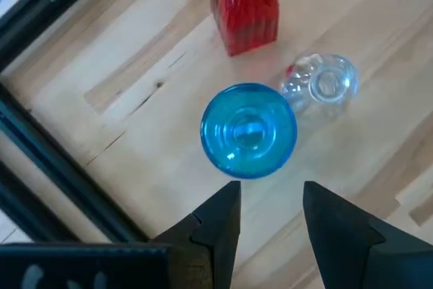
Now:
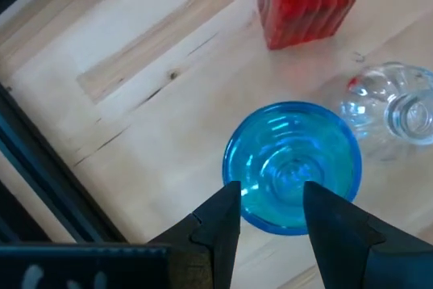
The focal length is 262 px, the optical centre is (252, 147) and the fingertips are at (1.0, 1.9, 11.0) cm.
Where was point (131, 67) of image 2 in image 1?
[125, 82]
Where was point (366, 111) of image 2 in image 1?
[301, 88]
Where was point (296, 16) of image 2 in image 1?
[240, 29]
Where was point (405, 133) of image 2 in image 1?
[322, 96]
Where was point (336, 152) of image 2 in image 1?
[276, 113]
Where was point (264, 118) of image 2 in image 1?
[225, 97]
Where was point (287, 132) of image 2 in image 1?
[242, 104]
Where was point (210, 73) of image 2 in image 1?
[187, 80]
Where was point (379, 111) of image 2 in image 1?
[307, 86]
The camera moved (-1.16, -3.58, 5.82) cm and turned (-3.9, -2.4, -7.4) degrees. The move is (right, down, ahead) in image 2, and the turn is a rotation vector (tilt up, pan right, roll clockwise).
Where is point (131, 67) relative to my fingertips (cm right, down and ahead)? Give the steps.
In image 1: (125, 82)
Lens distortion: small
Corrected for the turn = (125, 82) rotated by (3.9, 2.4, 7.4) degrees = (146, 49)
Disparity in y = 49 - 67 = -18 px
Pixels from centre = 49 - 147 = -98 px
Depth = (focal length · move down - pixels from centre · move ahead) / disparity = (262 · (-3.58) - (-98) · 5.82) / (-18) = (-937.96 - (-570.36)) / (-18) = -367.6 / (-18) = 20.4 cm
Right of the camera = (x - centre x) · depth / focal length = (131 - 252) · 20.4 / 262 = -9.4 cm
Down from the camera = (y - centre y) · depth / focal length = (67 - 147) · 20.4 / 262 = -6.2 cm
Offset = (right, down, depth) - fingertips = (-9.4, -6.2, 20.4) - (1.0, 1.9, 11.0) = (-10.4, -8.1, 9.4) cm
If I closed now, would that point be between the fingertips? no
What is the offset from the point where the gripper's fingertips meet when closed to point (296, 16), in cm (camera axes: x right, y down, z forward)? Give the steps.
In image 1: (240, 29)
Lens distortion: small
Corrected for the turn = (240, 29) rotated by (3.9, 2.4, 7.4) degrees = (268, 7)
Disparity in x = 268 - 296 = -28 px
Pixels from centre = 268 - 252 = 16 px
Depth = (focal length · move right - pixels from centre · move ahead) / disparity = (262 · (-1.16) - 16 · 5.82) / (-28) = (-303.92 - 93.12) / (-28) = -397.04 / (-28) = 14.2 cm
Right of the camera = (x - centre x) · depth / focal length = (296 - 252) · 14.2 / 262 = 2.4 cm
Down from the camera = (y - centre y) · depth / focal length = (16 - 147) · 14.2 / 262 = -7.1 cm
Offset = (right, down, depth) - fingertips = (2.4, -7.1, 14.2) - (1.0, 1.9, 11.0) = (1.4, -9.0, 3.2) cm
If I closed now, would that point be between the fingertips? no
